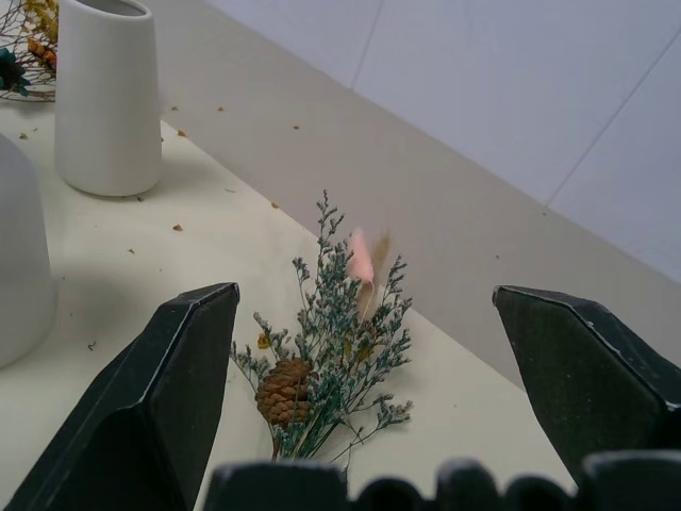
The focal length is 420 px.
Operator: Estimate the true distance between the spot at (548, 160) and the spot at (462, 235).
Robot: 22.7 centimeters
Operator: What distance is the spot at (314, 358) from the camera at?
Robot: 28.8 centimeters
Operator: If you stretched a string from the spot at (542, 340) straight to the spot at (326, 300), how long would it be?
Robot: 24.1 centimeters
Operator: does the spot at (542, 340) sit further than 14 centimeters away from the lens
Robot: no
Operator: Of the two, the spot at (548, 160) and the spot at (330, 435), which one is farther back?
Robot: the spot at (548, 160)
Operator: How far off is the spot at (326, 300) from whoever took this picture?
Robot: 32.0 centimeters
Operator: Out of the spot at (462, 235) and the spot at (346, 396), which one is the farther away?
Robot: the spot at (462, 235)
